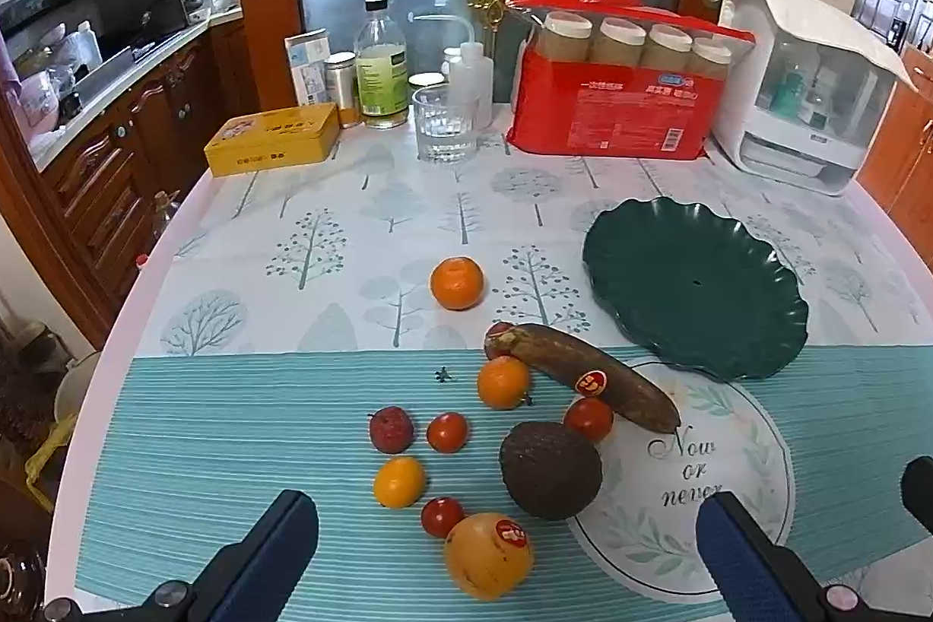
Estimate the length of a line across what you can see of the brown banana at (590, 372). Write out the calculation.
True size ≈ 15.4 cm
Opposite edges: (491, 327), (678, 413)
Apparent size = √((678 - 491)² + (413 - 327)²) = 206 px
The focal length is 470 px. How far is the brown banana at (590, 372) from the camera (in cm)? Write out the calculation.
Distance = focal length · true size / apparent size = 470 · 15.4 / 206 = 35.1 cm
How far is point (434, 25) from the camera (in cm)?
54.3
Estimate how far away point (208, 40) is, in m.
1.376
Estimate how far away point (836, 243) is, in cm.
52.5
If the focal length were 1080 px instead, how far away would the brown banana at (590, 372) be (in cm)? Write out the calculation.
Distance = focal length · true size / apparent size = 1080 · 15.4 / 206 = 80.7 cm
